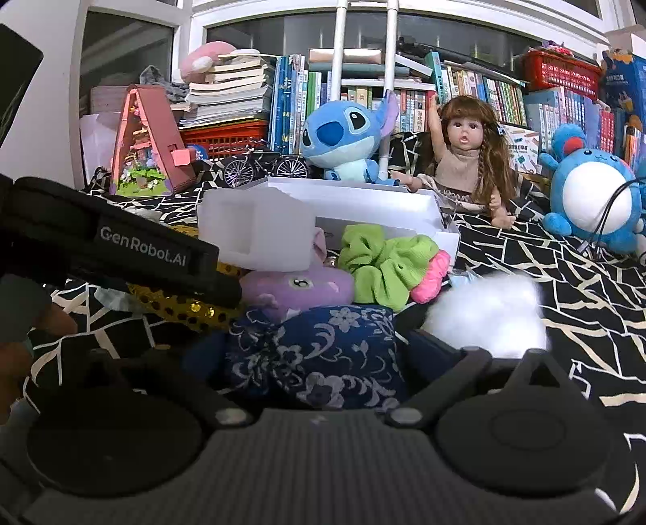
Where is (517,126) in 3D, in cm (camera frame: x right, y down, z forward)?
(42.1, -28.0, 49.4)

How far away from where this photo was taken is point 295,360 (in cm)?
13.6

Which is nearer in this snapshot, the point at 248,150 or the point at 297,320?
the point at 297,320

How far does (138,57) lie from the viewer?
0.594 metres

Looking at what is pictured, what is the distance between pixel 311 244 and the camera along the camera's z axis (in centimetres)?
18.3

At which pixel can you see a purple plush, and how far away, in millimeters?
(298, 286), 178 millimeters

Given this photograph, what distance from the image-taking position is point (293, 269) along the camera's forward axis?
18.1cm

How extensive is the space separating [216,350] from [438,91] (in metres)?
0.645

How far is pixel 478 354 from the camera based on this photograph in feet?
0.274

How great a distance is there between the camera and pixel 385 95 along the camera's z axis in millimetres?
499

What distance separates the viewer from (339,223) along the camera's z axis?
0.982 ft

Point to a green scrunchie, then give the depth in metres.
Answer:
(383, 262), 0.223 metres

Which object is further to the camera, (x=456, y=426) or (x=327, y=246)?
(x=327, y=246)

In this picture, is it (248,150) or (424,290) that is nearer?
(424,290)

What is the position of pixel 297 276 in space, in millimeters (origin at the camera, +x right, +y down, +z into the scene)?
(-13, 11, 184)

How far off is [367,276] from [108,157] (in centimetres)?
71.6

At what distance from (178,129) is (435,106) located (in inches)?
21.46

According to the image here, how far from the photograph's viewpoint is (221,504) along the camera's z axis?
32 mm

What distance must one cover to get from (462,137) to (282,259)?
16.77 inches

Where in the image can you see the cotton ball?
[489, 315]
